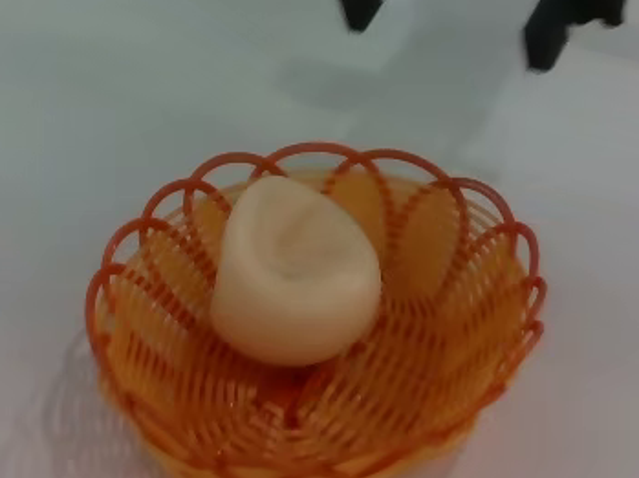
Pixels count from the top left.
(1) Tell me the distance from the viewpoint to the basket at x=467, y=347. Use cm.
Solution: Somewhere near 34.6 centimetres.
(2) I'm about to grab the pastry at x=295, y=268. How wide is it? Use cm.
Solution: Maybe 5.3 centimetres.
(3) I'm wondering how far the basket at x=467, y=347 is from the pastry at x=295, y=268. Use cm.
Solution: Roughly 5.8 centimetres in a straight line.
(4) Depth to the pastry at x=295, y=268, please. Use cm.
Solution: Somewhere near 34.6 centimetres.
